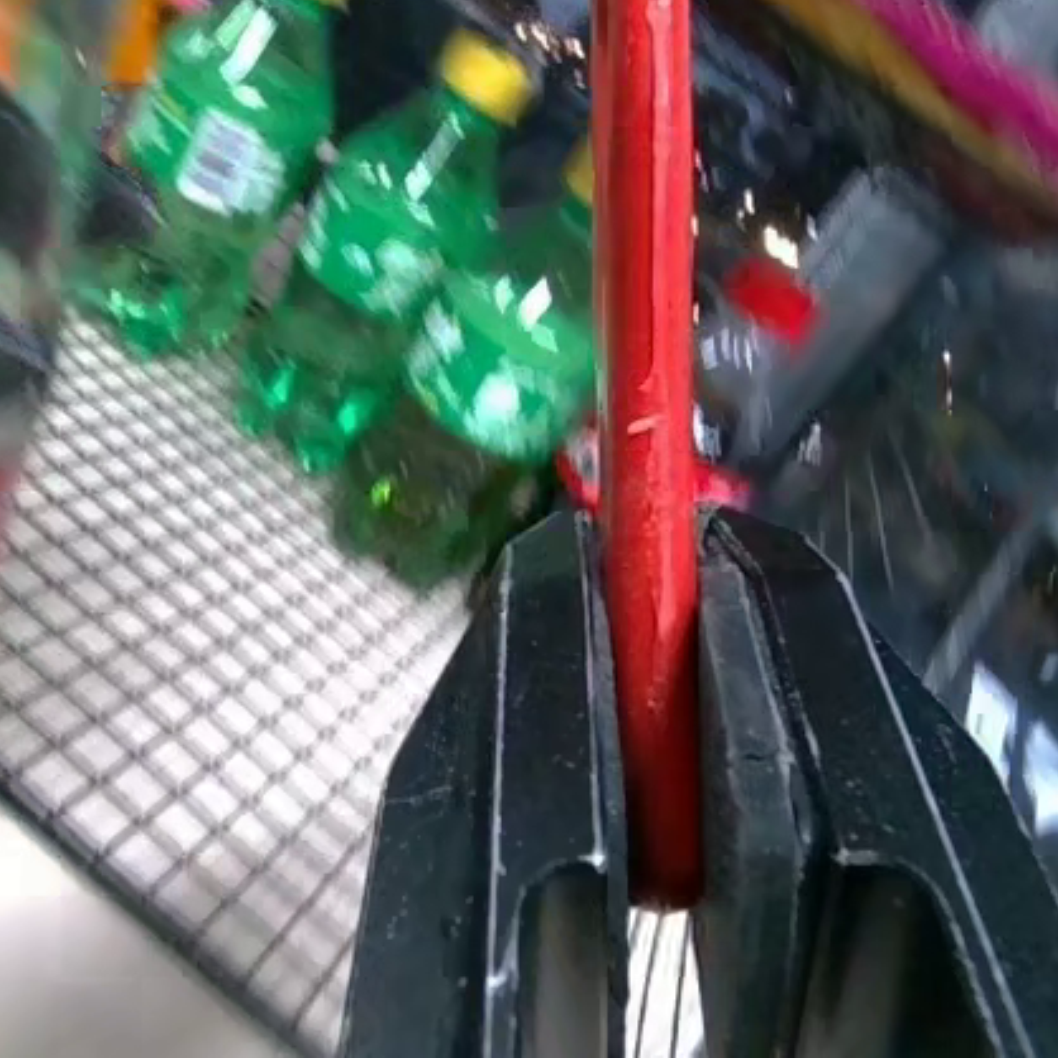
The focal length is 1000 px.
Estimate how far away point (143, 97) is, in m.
0.33
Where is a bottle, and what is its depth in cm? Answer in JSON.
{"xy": [403, 211], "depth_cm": 32.2}
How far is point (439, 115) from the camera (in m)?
0.33
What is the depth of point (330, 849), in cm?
23.8
